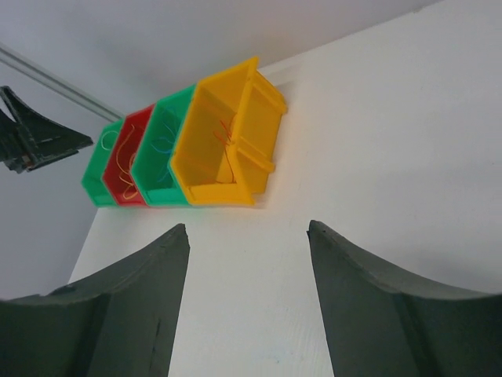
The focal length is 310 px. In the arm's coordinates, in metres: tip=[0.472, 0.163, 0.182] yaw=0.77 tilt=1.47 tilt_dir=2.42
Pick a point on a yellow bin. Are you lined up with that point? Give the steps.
Yellow bin: at (222, 164)
Where the gripper would land if it went straight down: (377, 293)
Offset right in the image ≈ -0.185 m
Offset up in the image ≈ 0.219 m
Image right, in the arm's axes = (cos(yaw), sin(yaw)) = (cos(0.77), sin(0.77)) = (0.718, 0.696)
Image up, in the arm's axes = (-sin(yaw), cos(yaw)) = (-0.696, 0.718)
Move = offset right × image right + offset up × image up = -0.185 × (0.718, 0.696) + 0.219 × (-0.696, 0.718) = (-0.285, 0.028) m
Target = tip + move = (0.472, 0.163) + (-0.285, 0.028) = (0.187, 0.191) m
Length of the move = √((-0.285)² + 0.028²) = 0.286 m
Lined up (within 0.02 m)? 0.286 ≥ 0.02, so no
